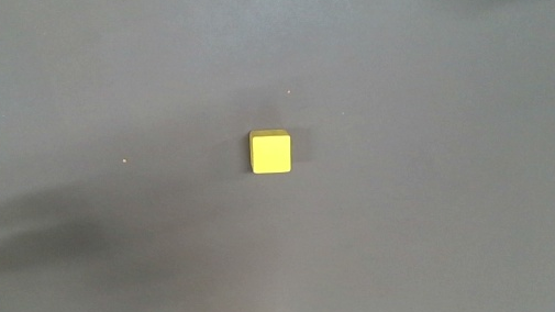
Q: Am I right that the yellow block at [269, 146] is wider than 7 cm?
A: No
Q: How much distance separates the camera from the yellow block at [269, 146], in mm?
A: 550 mm
